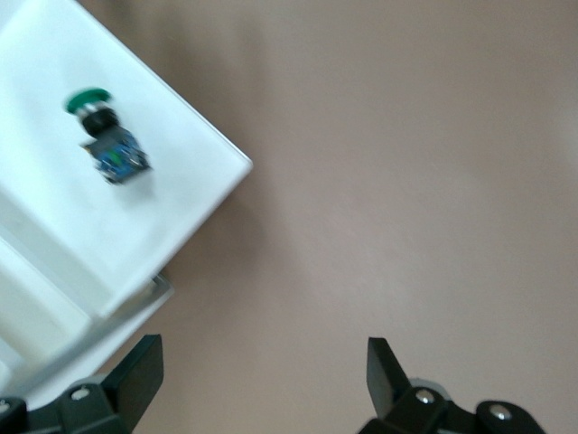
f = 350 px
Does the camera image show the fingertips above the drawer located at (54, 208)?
no

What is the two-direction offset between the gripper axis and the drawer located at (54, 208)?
22.1 centimeters to the left and 4.9 centimeters up

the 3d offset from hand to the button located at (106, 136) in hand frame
14.8 centimeters to the left, 11.4 centimeters up and 15.3 centimeters forward

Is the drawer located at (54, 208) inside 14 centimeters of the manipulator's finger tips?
no

